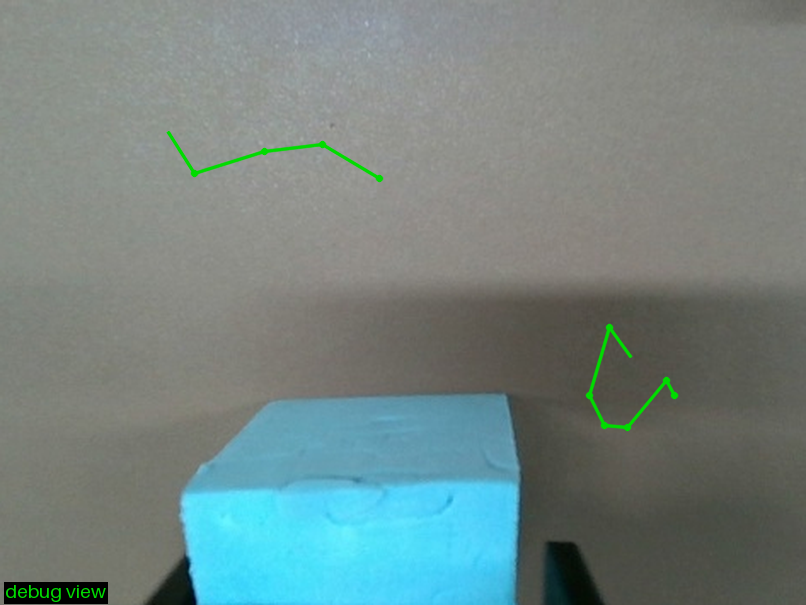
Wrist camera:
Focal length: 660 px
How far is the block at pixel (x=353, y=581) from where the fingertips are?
approx 43 millimetres

